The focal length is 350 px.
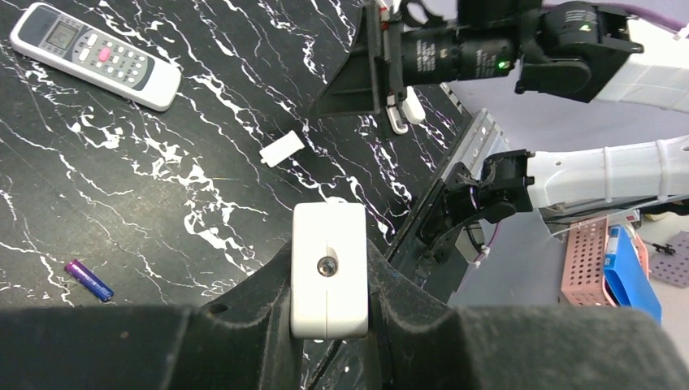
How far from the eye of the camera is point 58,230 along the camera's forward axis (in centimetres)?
29.3

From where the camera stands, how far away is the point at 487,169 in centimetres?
50.7

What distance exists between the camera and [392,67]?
342mm

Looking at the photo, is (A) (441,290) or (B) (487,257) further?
(B) (487,257)

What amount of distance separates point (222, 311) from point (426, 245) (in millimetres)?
501

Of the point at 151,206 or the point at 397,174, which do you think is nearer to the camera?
the point at 151,206

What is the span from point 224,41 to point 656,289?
2995mm

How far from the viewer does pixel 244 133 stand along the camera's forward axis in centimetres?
41.9

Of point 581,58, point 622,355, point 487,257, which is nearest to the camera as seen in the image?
point 622,355

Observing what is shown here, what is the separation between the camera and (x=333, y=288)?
3.45 inches

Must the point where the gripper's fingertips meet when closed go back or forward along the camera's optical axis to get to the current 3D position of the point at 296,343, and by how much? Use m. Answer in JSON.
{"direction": "back", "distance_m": 0.043}

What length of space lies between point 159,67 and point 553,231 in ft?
2.731

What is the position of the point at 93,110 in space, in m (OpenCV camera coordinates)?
(-0.235, -0.085, 0.333)

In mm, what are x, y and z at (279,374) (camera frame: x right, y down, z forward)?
(-13, 39, 77)

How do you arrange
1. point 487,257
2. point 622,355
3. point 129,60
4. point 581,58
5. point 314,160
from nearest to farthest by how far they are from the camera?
1. point 622,355
2. point 581,58
3. point 129,60
4. point 314,160
5. point 487,257

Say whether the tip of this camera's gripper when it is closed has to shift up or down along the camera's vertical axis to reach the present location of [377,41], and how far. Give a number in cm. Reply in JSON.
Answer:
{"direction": "up", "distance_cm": 16.1}

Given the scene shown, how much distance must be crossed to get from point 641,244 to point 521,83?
0.797 m

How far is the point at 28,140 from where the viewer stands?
11.74 inches

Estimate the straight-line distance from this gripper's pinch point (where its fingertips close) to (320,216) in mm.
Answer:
57

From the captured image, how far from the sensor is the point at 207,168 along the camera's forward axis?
0.381 metres

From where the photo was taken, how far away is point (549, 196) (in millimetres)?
458

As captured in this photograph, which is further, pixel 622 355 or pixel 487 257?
pixel 487 257

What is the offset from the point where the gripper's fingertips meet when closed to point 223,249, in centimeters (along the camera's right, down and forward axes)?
(-11.8, 3.5, 21.8)

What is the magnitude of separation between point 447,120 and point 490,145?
0.428ft

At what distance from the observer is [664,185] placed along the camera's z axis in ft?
1.284

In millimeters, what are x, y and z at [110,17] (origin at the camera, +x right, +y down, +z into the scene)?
(-241, -192, 367)

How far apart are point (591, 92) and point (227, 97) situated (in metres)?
0.381
